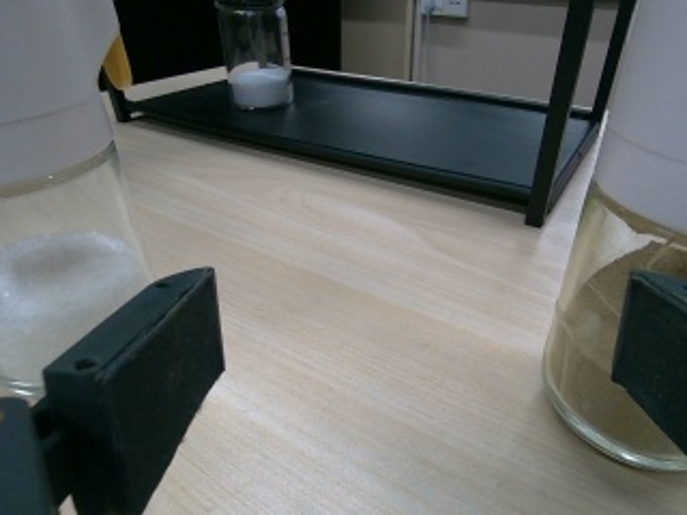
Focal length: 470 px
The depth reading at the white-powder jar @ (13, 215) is 5.0 inches.
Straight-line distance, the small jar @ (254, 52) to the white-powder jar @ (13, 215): 12.9 inches.
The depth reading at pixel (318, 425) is 6.1 inches.
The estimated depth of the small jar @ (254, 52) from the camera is 16.1 inches.
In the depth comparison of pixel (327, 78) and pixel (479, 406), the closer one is pixel (479, 406).
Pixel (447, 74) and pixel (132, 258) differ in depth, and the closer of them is pixel (132, 258).
